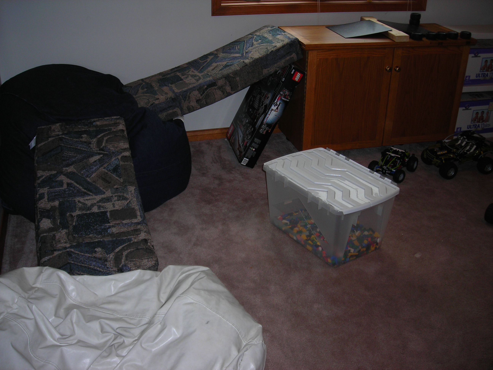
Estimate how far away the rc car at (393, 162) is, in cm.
284.4
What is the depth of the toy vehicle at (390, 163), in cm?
284.4
